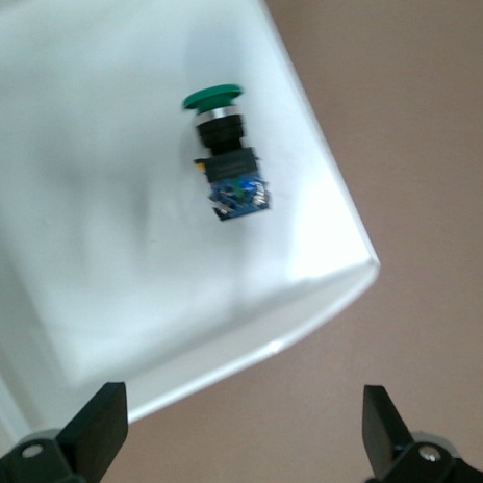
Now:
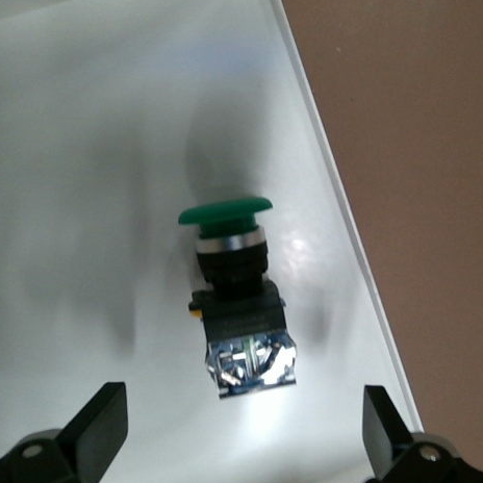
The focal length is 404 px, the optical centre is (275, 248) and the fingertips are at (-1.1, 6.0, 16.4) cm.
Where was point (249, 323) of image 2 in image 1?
[233, 167]
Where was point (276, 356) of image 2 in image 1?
[255, 191]
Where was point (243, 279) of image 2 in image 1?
[226, 138]
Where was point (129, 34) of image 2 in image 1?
out of view
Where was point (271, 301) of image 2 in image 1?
[247, 152]
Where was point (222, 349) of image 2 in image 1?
[219, 188]
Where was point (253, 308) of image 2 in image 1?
[235, 157]
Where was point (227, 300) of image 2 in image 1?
[218, 154]
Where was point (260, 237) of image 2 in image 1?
[237, 111]
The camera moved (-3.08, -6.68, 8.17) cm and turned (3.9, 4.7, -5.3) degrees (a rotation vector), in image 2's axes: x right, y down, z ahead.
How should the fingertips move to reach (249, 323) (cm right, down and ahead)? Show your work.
Same point in image 1: (233, 167)
Lens distortion: small
Without the rotation = (233, 167) rotated by (-3.9, -4.7, 5.3) degrees = (206, 189)
Disparity in y = 189 − 323 = -134 px
Pixels from centre = 189 − 248 = -59 px
Depth = (focal length × move down − pixels from centre × move ahead) / disparity = (404 × (-6.68) − (-59) × 8.17) / (-134) = (-2698.72 − (-482.03)) / (-134) = -2216.69 / (-134) = 16.5 cm
Right of the camera = (x − centre x) × depth / focal length = (249 − 275) × 16.5 / 404 = -1.1 cm
Down from the camera = (y − centre y) × depth / focal length = (323 − 248) × 16.5 / 404 = 3.1 cm
From the fingertips = (right, down, depth) − fingertips = (-1.1, 3.1, 16.5) − (-1.1, 6.0, 16.4) = (0.0, -2.9, 0.1) cm
If I closed now, would that point be between the fingertips? no
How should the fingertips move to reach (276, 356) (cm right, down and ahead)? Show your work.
Same point in image 1: (255, 191)
Lens distortion: small
Without the rotation = (255, 191) rotated by (-3.9, -4.7, 5.3) degrees = (226, 215)
Disparity in y = 215 − 356 = -141 px
Pixels from centre = 215 − 248 = -33 px
Depth = (focal length × move down − pixels from centre × move ahead) / disparity = (404 × (-6.68) − (-33) × 8.17) / (-141) = (-2698.72 − (-269.61)) / (-141) = -2429.11 / (-141) = 17.2 cm
Right of the camera = (x − centre x) × depth / focal length = (276 − 275) × 17.2 / 404 = 0.0 cm
Down from the camera = (y − centre y) × depth / focal length = (356 − 248) × 17.2 / 404 = 4.6 cm
From the fingertips = (right, down, depth) − fingertips = (0.0, 4.6, 17.2) − (-1.1, 6.0, 16.4) = (1.1, -1.4, 0.8) cm
If I closed now, would that point be between the fingertips? maybe
